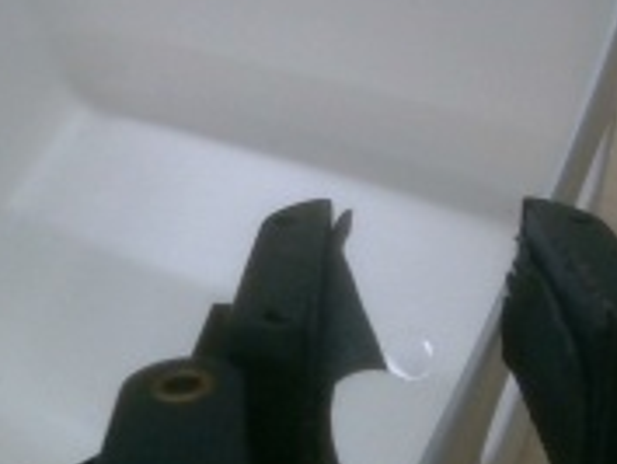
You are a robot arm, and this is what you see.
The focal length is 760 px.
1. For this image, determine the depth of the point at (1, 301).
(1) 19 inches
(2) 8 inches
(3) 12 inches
3
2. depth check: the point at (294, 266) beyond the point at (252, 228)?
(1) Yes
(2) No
2
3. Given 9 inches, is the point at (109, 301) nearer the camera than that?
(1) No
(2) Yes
1
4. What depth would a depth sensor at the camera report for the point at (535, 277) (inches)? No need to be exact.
3 inches
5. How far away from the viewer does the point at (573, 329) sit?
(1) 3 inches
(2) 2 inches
1
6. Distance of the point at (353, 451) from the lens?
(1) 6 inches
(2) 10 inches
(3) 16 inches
2
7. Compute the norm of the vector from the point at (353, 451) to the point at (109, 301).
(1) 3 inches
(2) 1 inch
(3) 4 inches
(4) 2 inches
3
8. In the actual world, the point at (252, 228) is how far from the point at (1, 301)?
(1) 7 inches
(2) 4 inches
2
